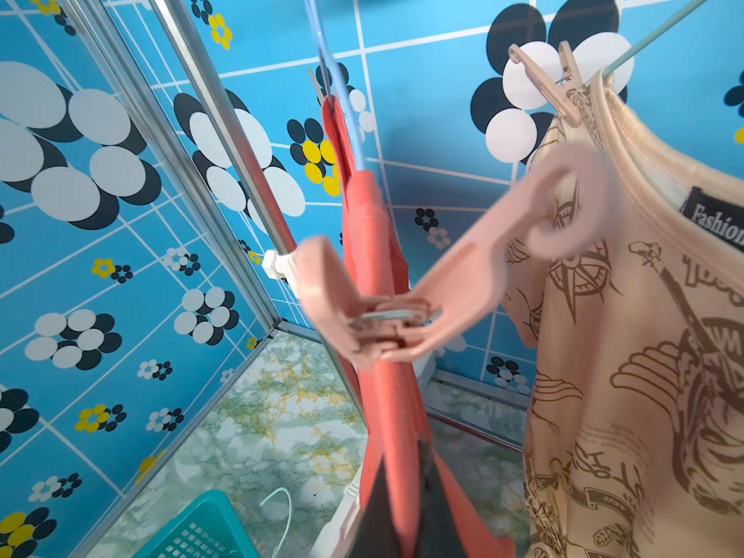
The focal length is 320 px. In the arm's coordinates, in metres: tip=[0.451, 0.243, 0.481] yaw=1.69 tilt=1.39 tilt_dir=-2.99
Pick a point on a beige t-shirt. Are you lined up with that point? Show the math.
Beige t-shirt: at (679, 448)
Spot straight below the gripper: below the image
Error right in the image ≈ 0.136 m
Error up in the image ≈ 0.041 m
Image right, in the arm's axes = (cos(yaw), sin(yaw)) = (cos(1.69), sin(1.69)) = (-0.119, 0.993)
Image up, in the arm's axes = (-sin(yaw), cos(yaw)) = (-0.993, -0.119)
Move = error right × image right + error up × image up = 0.136 × (-0.119, 0.993) + 0.041 × (-0.993, -0.119) = (-0.057, 0.130) m
Goal = tip + move = (0.451, 0.243) + (-0.057, 0.130) = (0.394, 0.373) m
Length of the move = √((-0.057)² + 0.130²) = 0.142 m
Lined up (within 0.02 m)? 0.142 ≥ 0.02, so no
